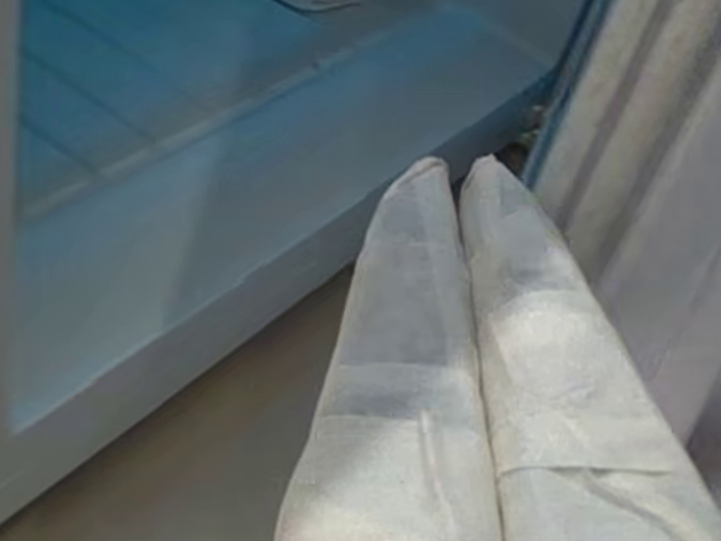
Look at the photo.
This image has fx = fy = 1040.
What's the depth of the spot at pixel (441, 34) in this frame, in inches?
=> 18.9 inches
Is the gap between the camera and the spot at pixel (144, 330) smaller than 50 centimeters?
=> yes
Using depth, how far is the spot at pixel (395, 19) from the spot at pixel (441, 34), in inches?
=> 0.9 inches
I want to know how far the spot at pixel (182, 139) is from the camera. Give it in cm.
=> 38.2 centimeters
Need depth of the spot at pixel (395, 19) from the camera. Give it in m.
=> 0.486 meters
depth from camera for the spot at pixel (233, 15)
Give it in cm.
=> 45.4 centimeters
